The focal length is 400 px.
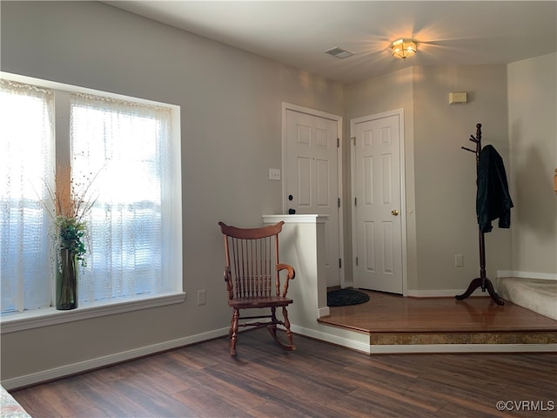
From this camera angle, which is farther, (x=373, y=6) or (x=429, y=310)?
(x=429, y=310)

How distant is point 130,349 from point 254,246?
139 centimetres

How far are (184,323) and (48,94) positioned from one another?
6.64 ft

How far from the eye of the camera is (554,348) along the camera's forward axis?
3008mm

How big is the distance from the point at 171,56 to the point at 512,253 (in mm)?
3958

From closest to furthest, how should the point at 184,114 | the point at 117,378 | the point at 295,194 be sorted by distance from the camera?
1. the point at 117,378
2. the point at 184,114
3. the point at 295,194

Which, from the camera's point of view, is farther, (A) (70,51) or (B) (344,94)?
(B) (344,94)

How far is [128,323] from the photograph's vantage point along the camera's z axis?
3.03 meters

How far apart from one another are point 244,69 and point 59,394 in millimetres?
3035

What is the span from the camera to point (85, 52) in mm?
2854

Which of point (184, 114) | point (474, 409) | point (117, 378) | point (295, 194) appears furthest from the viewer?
point (295, 194)

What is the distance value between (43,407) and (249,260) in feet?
6.35

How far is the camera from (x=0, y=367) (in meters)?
2.46

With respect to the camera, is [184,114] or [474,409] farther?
[184,114]

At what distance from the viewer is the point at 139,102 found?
3.22 m

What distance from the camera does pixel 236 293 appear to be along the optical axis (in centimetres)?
347

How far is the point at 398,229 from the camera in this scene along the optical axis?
4465 mm

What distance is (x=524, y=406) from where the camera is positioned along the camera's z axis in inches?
85.7

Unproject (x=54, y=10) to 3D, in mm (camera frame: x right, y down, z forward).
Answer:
(-1523, -1346, 2717)

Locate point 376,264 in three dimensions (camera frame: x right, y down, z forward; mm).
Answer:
(1140, 643, 4652)

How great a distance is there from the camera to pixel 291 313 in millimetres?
3691

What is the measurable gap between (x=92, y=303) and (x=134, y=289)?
0.34 metres

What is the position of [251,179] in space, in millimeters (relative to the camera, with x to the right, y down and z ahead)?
(-258, -283, 3883)
